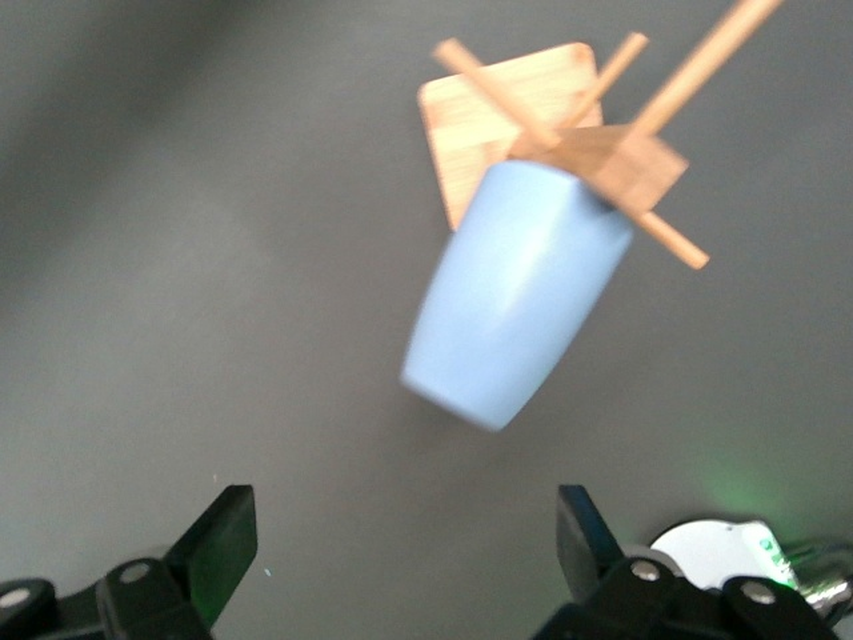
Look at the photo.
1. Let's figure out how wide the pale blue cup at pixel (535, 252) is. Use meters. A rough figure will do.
0.07m
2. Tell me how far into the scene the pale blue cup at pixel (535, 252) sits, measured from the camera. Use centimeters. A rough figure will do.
It's 21cm away.
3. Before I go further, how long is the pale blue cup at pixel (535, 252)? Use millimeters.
About 110mm.
